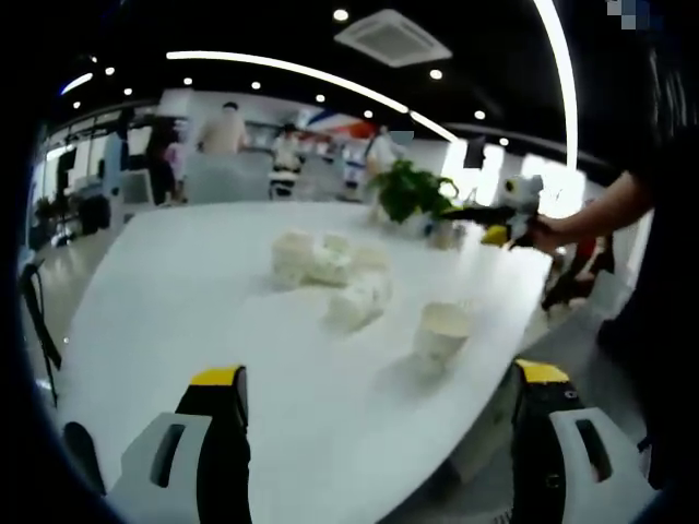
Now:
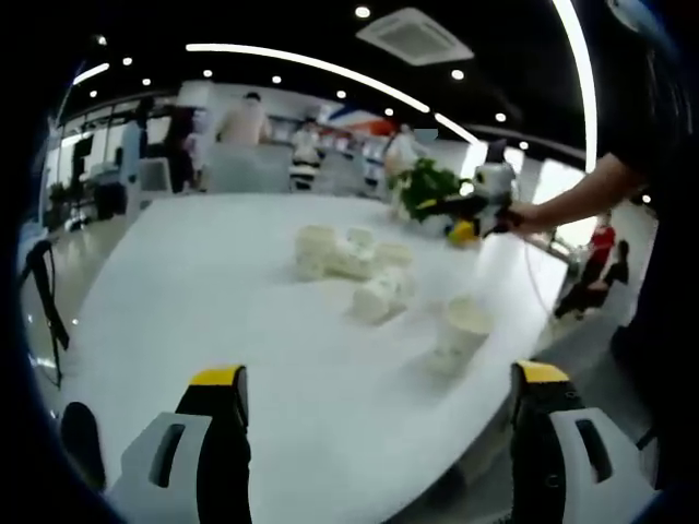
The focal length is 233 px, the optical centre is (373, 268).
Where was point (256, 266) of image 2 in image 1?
[235, 277]
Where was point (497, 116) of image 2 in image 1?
[476, 114]
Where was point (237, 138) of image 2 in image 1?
[217, 146]
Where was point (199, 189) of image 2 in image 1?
[180, 200]
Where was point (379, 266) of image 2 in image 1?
[356, 273]
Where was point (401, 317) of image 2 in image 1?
[379, 321]
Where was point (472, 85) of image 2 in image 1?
[451, 84]
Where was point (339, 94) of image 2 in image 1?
[318, 98]
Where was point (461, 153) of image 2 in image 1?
[440, 152]
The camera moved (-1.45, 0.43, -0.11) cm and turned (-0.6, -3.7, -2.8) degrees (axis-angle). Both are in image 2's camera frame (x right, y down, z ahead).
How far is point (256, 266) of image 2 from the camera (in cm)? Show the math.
Match in image 1: (235, 277)
Lens distortion: too large to triangulate
Depth by eye ≈ 40.7 cm
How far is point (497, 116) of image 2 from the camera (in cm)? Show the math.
Match in image 1: (476, 114)
Lens distortion: too large to triangulate
Depth by eye ≈ 332.9 cm
